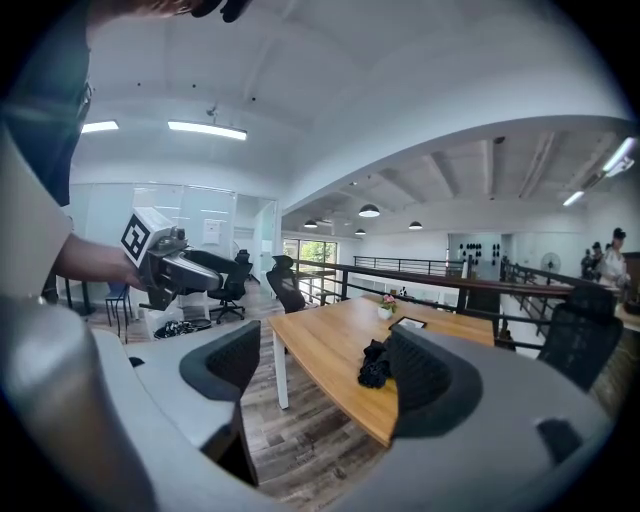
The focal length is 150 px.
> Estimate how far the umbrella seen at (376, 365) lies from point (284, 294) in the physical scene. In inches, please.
52.0 inches
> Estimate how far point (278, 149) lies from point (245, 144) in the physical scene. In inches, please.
30.4 inches
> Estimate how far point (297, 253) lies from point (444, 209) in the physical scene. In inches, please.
241.6 inches
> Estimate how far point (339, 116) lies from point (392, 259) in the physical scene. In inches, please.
223.2 inches
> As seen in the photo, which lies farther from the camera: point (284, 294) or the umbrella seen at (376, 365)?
Point (284, 294)
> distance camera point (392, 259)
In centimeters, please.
622.2 centimeters
